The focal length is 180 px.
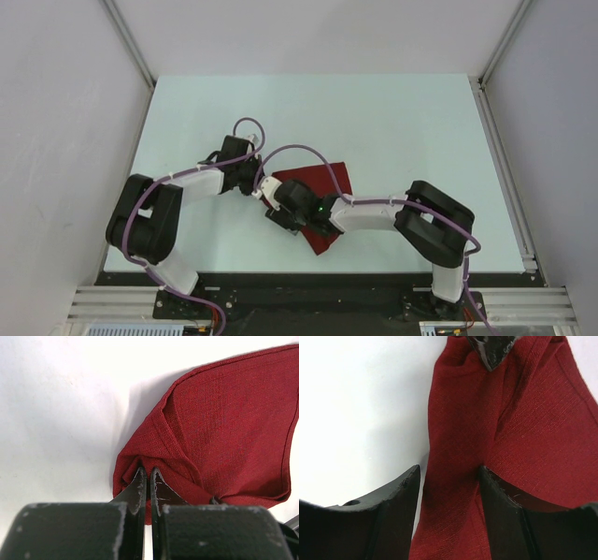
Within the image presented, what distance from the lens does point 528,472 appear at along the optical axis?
180mm

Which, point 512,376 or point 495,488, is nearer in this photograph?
point 495,488

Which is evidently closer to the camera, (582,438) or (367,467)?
(367,467)

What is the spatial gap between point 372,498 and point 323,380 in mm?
113

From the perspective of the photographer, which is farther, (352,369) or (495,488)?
(352,369)

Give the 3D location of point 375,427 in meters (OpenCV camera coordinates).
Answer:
(-0.062, -0.017, 0.153)

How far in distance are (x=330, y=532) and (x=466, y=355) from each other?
0.138m

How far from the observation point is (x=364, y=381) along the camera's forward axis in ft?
0.479

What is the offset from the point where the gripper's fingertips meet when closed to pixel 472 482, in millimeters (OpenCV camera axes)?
(20, 12, 4)

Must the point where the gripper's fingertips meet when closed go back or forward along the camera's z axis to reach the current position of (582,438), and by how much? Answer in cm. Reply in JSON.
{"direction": "forward", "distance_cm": 3.7}

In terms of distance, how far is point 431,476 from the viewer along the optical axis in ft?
0.479

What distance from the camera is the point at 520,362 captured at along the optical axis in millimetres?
147

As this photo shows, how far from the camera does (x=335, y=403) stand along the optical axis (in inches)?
5.66

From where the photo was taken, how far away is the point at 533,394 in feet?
0.531

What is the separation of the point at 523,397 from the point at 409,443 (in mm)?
107

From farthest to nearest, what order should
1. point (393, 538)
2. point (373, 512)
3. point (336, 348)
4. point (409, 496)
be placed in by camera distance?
point (336, 348)
point (409, 496)
point (393, 538)
point (373, 512)

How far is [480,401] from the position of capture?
0.144 meters

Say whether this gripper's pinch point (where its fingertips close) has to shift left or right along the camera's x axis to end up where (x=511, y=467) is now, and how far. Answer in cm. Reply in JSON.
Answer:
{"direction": "right", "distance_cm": 6.1}

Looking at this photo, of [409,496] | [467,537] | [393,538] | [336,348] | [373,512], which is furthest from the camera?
[467,537]

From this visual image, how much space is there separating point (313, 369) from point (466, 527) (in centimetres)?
18.1

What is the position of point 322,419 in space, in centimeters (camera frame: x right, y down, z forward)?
(-10.1, -2.2, 14.3)

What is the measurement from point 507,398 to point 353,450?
0.136m

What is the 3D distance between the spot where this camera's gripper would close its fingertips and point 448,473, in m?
0.005

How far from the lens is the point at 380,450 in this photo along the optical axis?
0.512 feet

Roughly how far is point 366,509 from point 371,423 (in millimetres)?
103

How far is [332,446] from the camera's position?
14.7 centimetres

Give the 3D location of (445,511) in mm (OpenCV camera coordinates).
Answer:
(-3, 51, 147)
